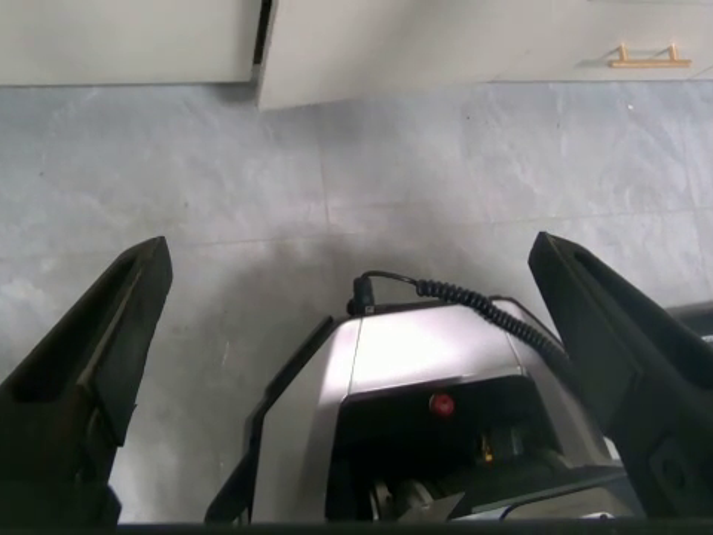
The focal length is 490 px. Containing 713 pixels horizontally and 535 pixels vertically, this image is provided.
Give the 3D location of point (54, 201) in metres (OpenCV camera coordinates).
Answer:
(-0.463, -0.101, 0.707)

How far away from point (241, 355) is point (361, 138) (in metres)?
0.43

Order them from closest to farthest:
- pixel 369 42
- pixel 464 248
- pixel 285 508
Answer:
pixel 285 508 → pixel 369 42 → pixel 464 248

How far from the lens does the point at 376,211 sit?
85.8cm

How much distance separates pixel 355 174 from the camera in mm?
854

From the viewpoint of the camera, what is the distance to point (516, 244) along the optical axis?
3.062 feet

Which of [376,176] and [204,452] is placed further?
[376,176]

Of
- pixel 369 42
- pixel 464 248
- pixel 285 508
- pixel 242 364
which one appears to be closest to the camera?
pixel 285 508

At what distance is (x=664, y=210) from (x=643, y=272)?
0.15 metres

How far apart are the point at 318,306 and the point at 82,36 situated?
1.641ft

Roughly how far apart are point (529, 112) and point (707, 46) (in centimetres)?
28.5

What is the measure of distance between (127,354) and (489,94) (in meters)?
0.95

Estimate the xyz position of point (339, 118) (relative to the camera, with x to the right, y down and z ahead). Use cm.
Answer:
(-3.3, -26.3, 86.0)

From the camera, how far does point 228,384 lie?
76.0 cm

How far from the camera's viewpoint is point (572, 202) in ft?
3.23

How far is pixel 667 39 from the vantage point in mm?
799

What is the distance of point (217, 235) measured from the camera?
30.62 inches

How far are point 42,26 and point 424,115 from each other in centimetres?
61.3

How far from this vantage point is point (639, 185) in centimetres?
104.9

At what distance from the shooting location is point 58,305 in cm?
69.4

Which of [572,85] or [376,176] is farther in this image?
[572,85]

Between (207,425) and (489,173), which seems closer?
(207,425)

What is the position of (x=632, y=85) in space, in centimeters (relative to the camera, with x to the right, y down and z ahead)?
(58.5, -38.8, 108.6)
